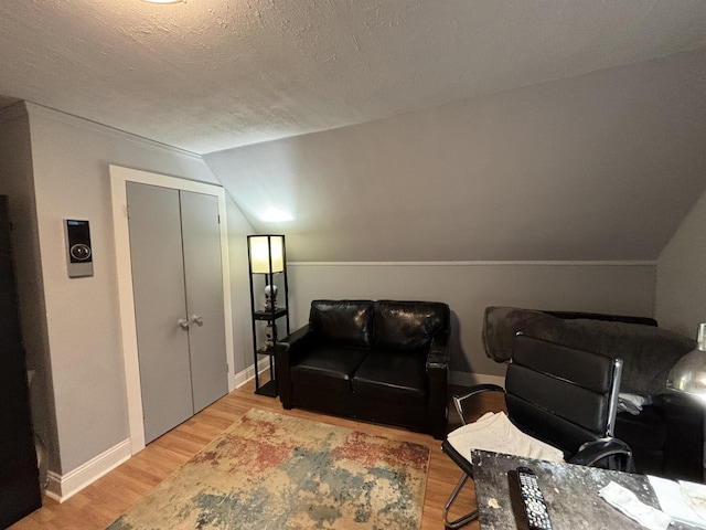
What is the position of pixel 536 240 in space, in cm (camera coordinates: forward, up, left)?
(269, 22, -165)

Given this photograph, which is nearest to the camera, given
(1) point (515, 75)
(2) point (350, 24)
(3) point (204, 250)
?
(2) point (350, 24)

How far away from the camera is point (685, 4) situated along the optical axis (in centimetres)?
109

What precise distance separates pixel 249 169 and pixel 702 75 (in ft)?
9.78

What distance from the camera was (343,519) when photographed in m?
1.69

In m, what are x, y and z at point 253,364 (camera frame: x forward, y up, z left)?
(3.59, -1.20, 1.20)

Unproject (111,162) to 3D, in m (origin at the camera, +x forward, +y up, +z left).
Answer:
(2.14, 0.73, 1.73)

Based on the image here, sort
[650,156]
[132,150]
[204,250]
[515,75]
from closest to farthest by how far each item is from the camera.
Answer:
[515,75] < [650,156] < [132,150] < [204,250]

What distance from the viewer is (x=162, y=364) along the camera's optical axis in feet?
8.18

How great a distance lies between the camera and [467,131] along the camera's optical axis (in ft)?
6.61

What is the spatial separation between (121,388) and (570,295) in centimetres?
388

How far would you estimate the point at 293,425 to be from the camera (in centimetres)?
258

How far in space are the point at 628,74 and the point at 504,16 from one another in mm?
956

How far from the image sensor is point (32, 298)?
6.06 ft

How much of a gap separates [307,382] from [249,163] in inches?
80.9

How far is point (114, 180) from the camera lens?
212cm

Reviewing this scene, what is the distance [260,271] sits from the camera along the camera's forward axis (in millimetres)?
3152

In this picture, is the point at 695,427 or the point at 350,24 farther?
the point at 695,427

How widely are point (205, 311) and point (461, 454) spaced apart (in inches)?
96.7

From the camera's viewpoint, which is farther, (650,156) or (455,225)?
(455,225)

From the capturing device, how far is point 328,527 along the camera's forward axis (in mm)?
1641

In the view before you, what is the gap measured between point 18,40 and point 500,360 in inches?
134

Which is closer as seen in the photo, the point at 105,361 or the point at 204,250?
the point at 105,361
